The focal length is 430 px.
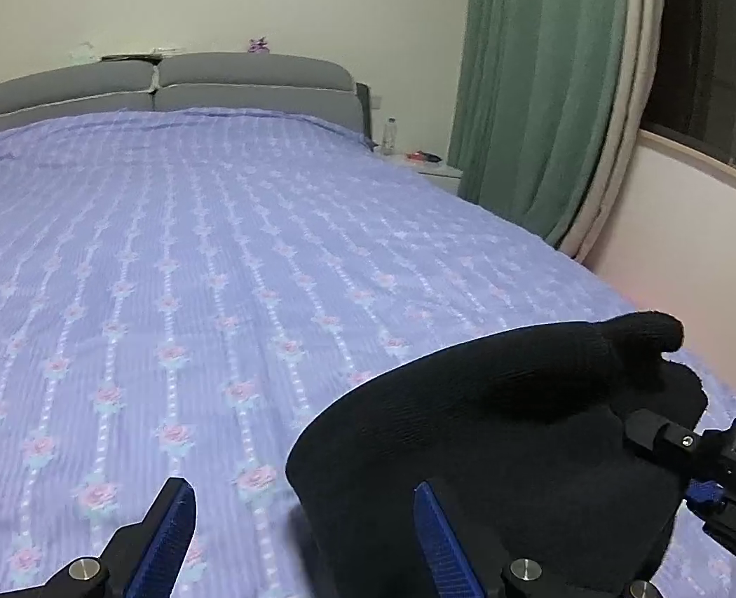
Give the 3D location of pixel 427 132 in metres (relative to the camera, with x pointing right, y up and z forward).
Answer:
(0.368, 0.988, 2.411)

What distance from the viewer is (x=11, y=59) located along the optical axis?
1328 mm

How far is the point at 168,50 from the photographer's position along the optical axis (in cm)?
168.2

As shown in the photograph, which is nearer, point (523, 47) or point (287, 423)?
point (287, 423)

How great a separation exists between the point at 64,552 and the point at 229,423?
0.150m

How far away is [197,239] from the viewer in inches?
22.64

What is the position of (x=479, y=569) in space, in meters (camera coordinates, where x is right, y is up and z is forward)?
(0.024, -0.052, 0.071)

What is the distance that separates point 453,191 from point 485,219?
1428mm

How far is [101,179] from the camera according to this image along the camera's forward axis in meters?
0.866

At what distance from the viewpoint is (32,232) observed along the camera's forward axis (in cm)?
55.4

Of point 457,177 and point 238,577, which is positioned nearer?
point 238,577

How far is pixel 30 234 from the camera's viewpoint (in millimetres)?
542

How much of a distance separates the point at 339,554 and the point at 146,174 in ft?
3.281

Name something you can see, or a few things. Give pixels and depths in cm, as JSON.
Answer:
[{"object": "bedspread", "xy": [100, 292], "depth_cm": 41.0}]

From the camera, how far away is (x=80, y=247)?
508 mm

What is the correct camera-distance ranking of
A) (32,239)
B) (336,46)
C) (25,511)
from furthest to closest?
(336,46)
(32,239)
(25,511)

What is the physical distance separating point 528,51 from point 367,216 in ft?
5.228

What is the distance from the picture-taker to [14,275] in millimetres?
423
